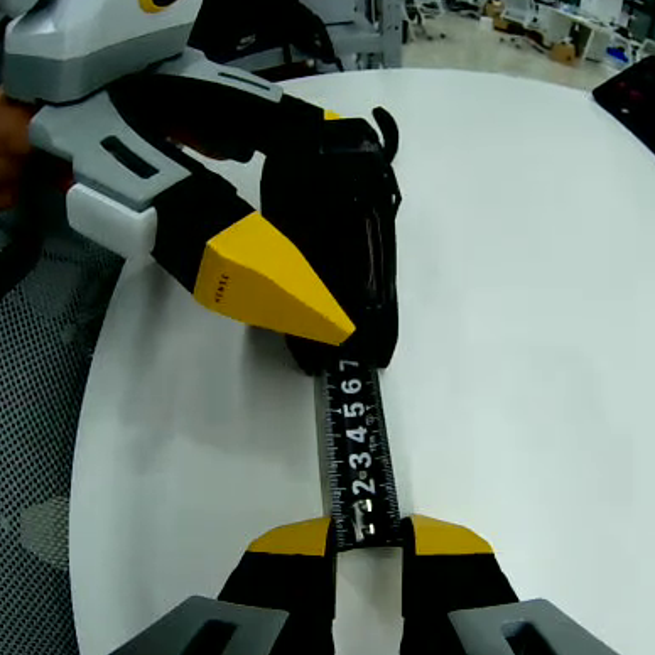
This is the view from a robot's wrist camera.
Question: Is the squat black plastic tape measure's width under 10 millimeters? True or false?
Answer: false

